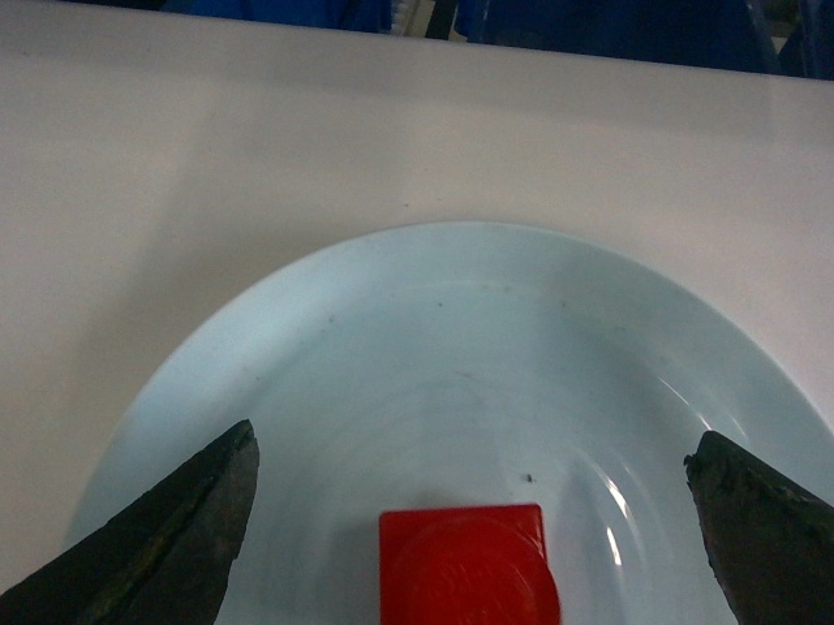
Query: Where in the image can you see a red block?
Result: column 468, row 564
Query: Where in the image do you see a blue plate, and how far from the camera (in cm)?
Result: column 456, row 339, 14.7 cm
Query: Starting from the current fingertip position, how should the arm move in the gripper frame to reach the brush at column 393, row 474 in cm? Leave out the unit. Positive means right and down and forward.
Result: not in frame
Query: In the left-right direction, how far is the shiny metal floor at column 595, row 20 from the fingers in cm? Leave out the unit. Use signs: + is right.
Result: shiny metal floor not found
